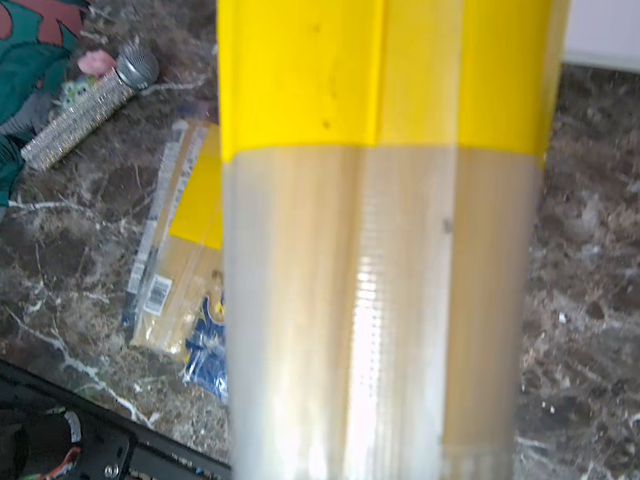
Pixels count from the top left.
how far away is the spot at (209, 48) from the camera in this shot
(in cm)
about 61.5 centimetres
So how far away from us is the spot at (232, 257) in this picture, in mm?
about 64 millimetres
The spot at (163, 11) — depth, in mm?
about 667 millimetres
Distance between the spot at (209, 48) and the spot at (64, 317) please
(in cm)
about 39.8 centimetres
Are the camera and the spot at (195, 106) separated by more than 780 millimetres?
no
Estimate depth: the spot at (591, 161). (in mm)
about 389 millimetres
